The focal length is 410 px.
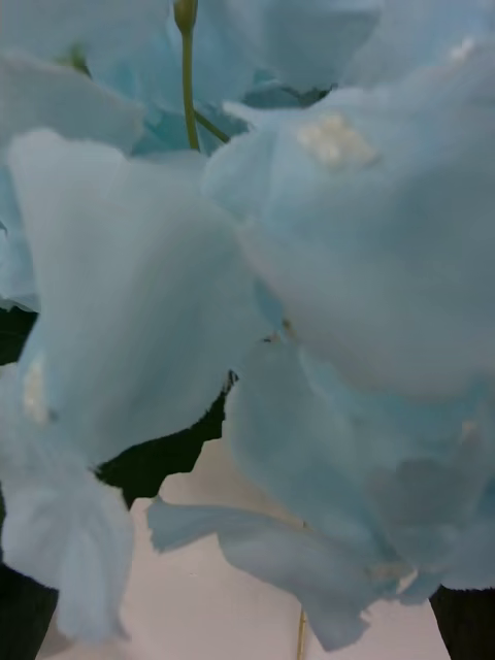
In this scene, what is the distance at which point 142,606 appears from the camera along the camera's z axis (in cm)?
18.6

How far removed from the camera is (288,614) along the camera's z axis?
0.586 feet

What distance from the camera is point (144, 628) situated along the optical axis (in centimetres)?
19.1

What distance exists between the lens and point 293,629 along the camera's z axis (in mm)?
182

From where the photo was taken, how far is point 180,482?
0.160 metres

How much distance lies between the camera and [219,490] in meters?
0.159

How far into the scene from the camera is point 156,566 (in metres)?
0.178

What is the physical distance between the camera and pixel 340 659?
0.184 meters
